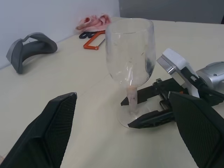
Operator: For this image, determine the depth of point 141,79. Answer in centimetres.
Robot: 18.1
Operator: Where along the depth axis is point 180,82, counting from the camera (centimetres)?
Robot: 18.3
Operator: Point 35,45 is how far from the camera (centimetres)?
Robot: 49.6
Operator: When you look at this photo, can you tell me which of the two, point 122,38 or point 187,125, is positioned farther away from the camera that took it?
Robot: point 122,38
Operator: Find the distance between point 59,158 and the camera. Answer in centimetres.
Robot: 7.0
